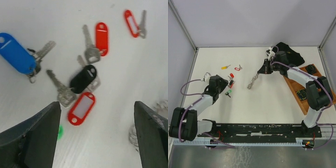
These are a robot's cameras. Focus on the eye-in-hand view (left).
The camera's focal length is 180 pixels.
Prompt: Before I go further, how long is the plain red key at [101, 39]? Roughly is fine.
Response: 5 centimetres

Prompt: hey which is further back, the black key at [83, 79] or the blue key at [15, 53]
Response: The black key

